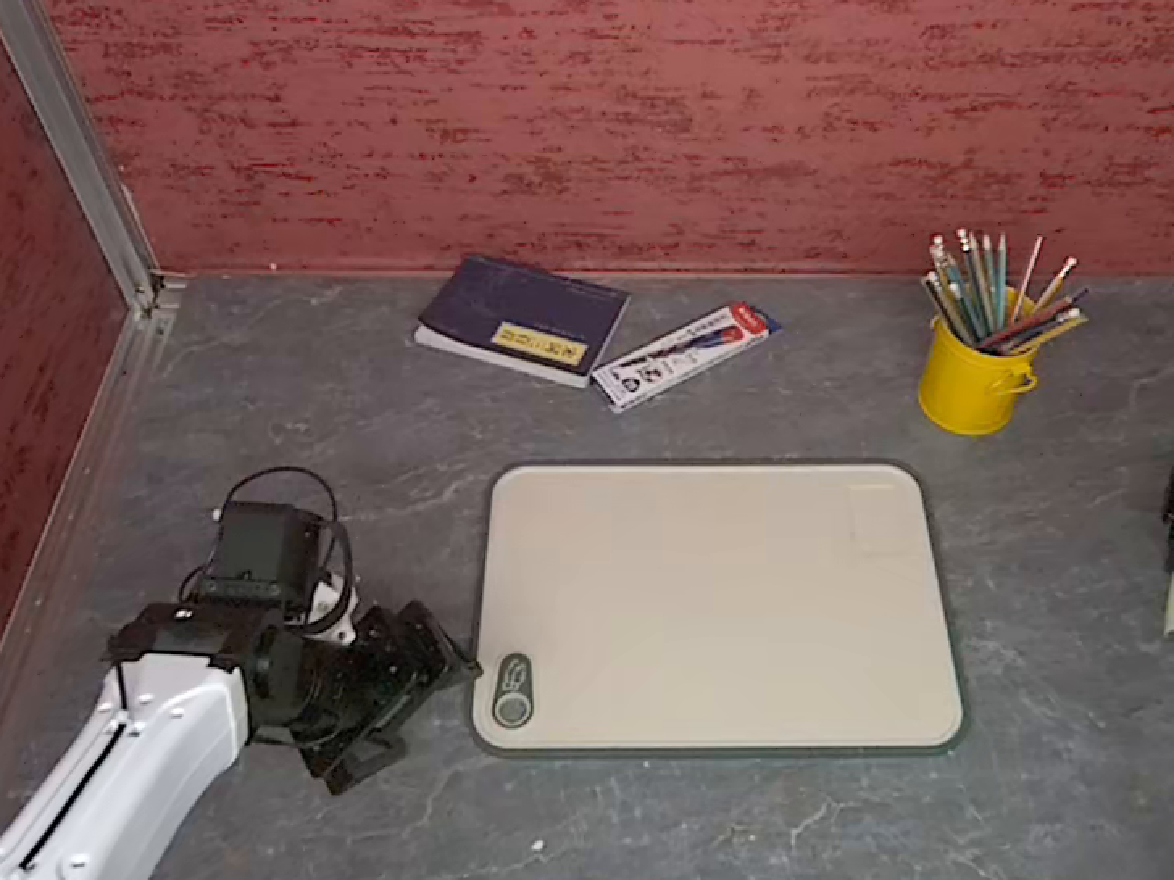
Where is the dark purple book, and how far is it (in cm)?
(508, 318), 118.2 cm
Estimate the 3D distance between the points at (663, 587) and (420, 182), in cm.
48.1
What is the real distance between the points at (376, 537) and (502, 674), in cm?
18.2
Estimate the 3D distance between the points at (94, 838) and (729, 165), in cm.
84.7
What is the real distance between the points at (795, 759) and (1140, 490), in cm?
42.6
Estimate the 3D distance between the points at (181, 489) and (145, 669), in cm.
51.7
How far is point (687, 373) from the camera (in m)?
1.150
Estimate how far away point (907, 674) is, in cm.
94.1
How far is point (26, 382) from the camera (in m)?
1.060
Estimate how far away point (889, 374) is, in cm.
115.4
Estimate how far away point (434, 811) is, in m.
0.881
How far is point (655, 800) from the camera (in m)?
0.885
